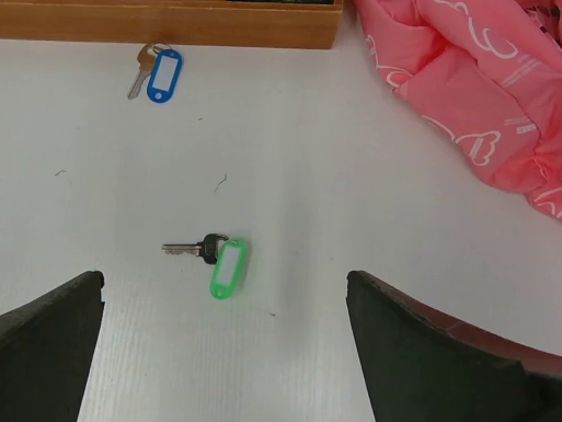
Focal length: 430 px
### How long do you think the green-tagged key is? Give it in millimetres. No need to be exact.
around 48 mm

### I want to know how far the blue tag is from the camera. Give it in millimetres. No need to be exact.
around 364 mm

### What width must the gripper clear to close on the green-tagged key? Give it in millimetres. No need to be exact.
around 20 mm

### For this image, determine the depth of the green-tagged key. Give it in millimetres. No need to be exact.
around 325 mm

